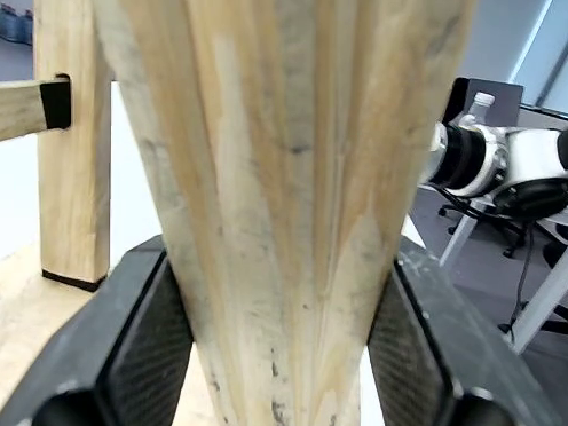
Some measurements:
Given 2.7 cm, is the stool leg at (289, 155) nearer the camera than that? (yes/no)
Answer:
No.
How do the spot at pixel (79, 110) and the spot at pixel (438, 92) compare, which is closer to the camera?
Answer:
The spot at pixel (438, 92).
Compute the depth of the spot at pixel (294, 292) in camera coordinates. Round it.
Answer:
7 cm.
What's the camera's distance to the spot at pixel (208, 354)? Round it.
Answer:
8 cm.
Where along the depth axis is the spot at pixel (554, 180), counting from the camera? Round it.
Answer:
30 cm.
